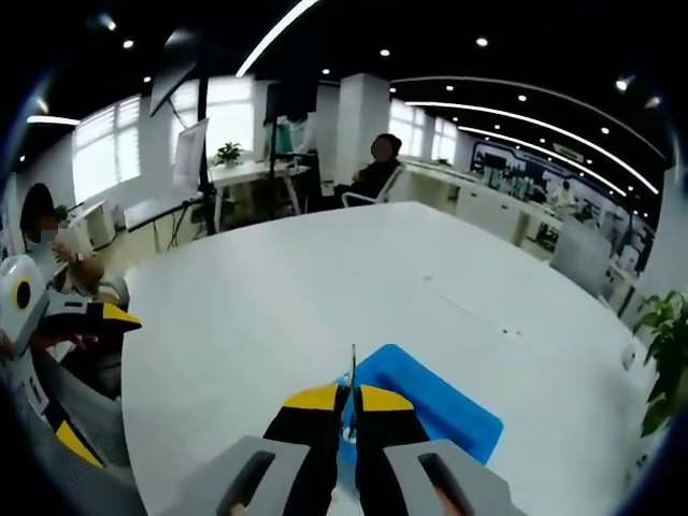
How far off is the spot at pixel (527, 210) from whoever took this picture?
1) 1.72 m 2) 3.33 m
1
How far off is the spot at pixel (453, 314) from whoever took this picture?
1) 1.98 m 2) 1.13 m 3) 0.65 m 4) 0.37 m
4
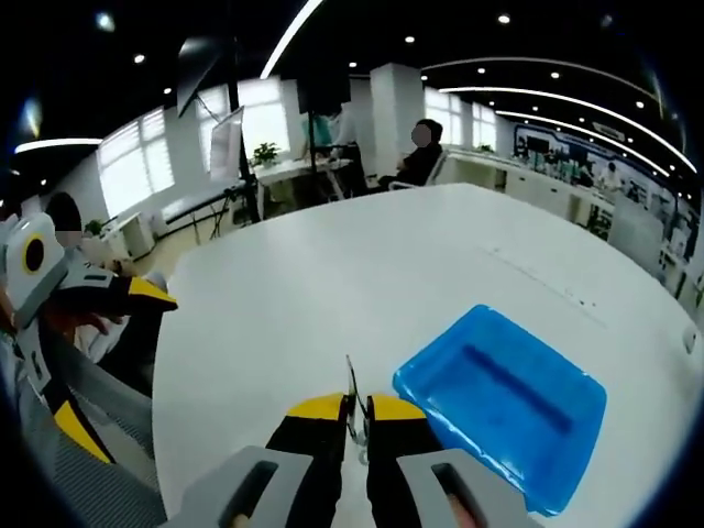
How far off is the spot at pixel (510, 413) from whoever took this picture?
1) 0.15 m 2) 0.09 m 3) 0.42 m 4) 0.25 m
1
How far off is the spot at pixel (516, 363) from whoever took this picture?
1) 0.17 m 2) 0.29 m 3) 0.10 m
1
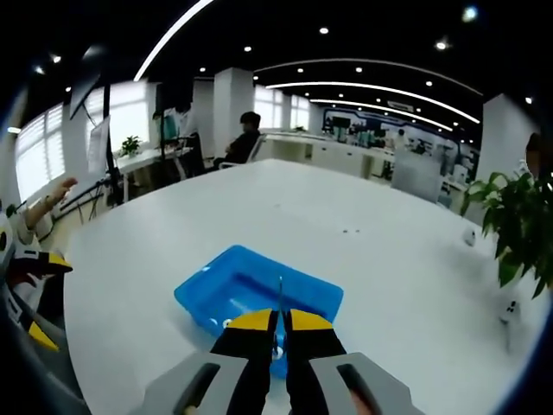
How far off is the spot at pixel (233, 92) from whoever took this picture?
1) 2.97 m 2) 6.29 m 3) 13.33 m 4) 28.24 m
1
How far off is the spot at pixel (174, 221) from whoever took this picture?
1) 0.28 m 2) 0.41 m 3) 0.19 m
2
